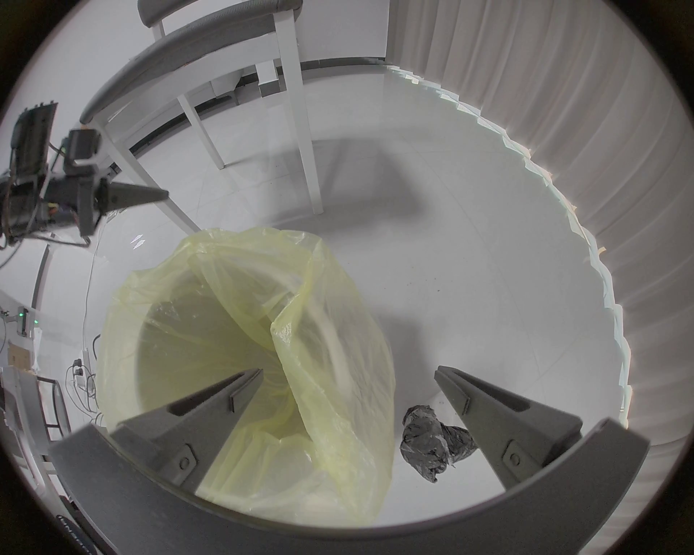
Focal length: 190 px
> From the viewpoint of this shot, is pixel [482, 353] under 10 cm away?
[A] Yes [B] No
[B]
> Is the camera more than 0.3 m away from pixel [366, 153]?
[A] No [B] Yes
[B]
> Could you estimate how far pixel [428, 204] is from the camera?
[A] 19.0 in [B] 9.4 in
[A]
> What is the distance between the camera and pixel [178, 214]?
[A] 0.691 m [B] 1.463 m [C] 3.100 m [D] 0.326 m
[D]
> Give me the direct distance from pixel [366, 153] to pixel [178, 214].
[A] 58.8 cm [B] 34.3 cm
[A]
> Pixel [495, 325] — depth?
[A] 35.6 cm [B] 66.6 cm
[A]
